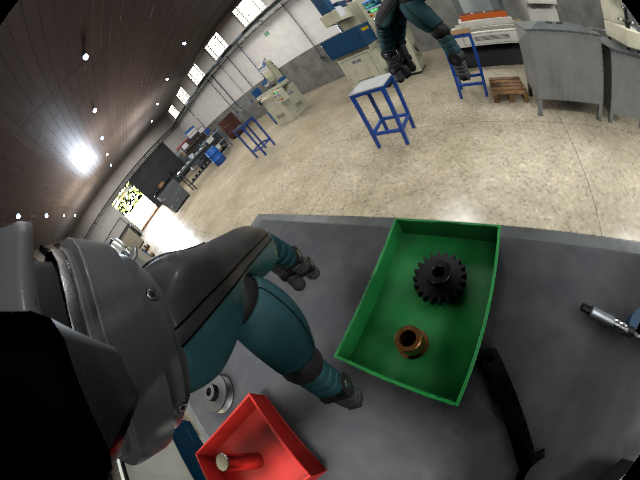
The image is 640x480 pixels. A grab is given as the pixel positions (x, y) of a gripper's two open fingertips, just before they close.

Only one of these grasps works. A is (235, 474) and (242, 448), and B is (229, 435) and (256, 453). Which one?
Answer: A

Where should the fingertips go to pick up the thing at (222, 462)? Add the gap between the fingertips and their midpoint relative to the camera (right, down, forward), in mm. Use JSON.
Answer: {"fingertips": [[236, 447], [242, 476]], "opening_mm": 50, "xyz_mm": [-116, 319, 210]}

